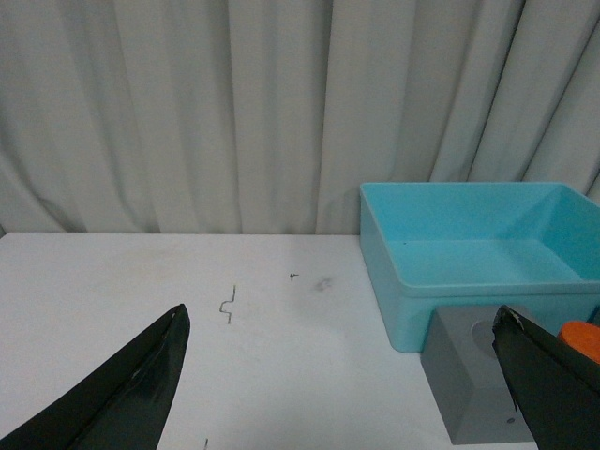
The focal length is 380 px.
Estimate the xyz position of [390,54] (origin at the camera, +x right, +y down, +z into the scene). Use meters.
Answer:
(0.110, -0.213, 0.452)

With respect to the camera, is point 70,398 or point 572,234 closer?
point 70,398

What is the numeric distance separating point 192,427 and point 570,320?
0.40 metres

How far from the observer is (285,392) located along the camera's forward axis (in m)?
0.37

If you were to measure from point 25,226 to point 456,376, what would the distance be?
67.5 centimetres

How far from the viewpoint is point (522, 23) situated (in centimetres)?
44.0

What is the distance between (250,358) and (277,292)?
0.11 m

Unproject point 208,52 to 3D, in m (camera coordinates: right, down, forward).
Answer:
(-0.113, -0.221, 0.461)

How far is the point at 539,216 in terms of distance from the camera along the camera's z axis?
0.58 meters

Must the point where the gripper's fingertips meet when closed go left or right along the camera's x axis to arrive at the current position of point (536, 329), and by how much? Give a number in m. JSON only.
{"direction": "right", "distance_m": 0.047}

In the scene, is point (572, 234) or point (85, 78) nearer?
point (85, 78)

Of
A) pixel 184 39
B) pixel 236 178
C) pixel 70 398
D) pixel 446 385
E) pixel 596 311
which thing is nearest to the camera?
pixel 70 398

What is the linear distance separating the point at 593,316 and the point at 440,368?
18.8 cm

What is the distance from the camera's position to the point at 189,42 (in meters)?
0.45

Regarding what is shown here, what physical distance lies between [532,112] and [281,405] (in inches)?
19.21

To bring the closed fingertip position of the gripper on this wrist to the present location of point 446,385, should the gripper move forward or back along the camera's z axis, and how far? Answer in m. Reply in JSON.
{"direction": "forward", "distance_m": 0.238}

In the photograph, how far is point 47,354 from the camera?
1.354 ft

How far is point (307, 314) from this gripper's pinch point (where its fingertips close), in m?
0.37

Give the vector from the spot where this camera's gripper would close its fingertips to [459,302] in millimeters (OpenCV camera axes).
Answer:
(147, 49, 261)

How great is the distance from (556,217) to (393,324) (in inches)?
13.97

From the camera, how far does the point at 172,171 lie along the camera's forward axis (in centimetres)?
54.1

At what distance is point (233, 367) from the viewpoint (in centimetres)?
39.8

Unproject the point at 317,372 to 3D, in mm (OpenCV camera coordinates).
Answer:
(19, 150, 394)

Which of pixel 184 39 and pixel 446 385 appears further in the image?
pixel 184 39

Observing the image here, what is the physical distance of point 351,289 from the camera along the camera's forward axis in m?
0.51

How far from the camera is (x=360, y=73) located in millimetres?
458

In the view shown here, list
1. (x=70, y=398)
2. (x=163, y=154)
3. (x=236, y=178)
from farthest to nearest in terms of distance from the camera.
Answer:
(x=236, y=178) > (x=163, y=154) > (x=70, y=398)
